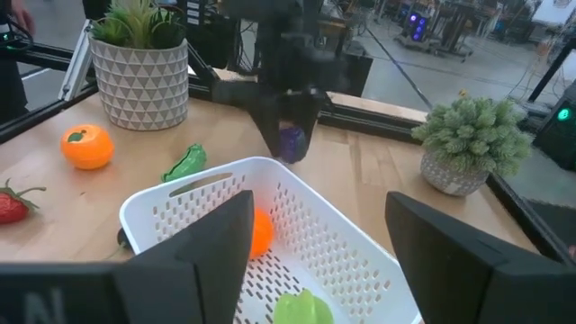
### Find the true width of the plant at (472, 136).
About 4.2 in.

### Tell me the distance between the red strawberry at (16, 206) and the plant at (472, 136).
About 20.9 in.

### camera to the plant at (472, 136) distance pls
About 15.5 in.

